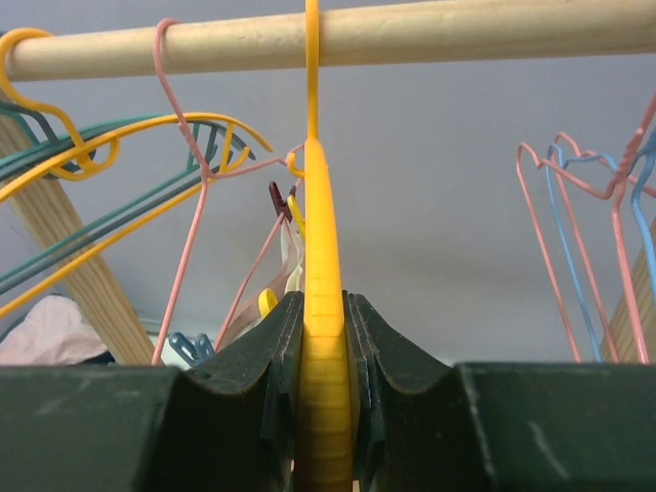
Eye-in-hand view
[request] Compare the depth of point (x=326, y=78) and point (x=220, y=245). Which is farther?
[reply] Point (x=220, y=245)
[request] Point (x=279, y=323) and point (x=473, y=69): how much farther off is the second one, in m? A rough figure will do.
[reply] 0.31 m
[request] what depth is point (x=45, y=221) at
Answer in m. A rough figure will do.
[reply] 0.39 m
